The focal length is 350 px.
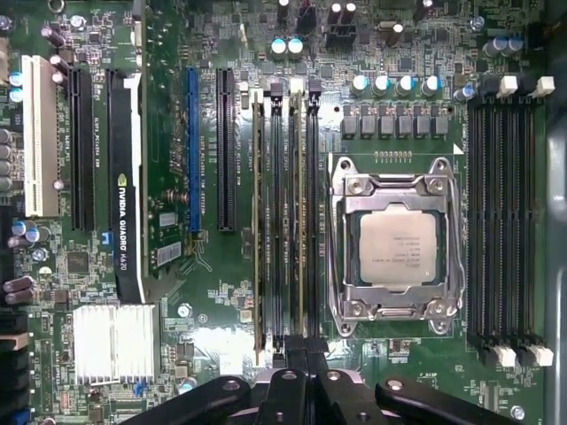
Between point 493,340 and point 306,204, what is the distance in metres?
0.131

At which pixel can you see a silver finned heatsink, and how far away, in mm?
[115,342], 192 mm

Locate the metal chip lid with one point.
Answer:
(396, 249)

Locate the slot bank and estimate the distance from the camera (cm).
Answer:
(283, 212), 20.0 cm

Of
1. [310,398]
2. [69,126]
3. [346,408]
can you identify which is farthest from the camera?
[69,126]

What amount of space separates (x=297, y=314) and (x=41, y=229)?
0.153 m

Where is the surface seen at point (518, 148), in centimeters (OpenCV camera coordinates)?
(13.7, -4.0, 20.1)

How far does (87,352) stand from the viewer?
0.626ft

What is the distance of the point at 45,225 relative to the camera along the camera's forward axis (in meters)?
0.200

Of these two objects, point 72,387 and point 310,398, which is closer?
point 310,398

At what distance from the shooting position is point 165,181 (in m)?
0.150

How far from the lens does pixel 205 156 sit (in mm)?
201

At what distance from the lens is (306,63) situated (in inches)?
7.90

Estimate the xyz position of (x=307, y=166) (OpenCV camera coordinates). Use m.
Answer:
(0.015, -0.029, 0.200)

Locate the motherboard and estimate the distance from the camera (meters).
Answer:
(212, 311), 0.202 meters

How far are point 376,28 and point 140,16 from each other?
0.429 feet

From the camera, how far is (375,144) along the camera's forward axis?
0.202 metres

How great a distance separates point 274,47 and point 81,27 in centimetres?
11.2

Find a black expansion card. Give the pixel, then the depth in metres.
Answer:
(128, 187), 0.131 metres

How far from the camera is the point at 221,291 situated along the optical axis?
0.664 feet

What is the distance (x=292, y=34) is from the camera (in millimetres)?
200

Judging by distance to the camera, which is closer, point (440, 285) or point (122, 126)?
point (122, 126)
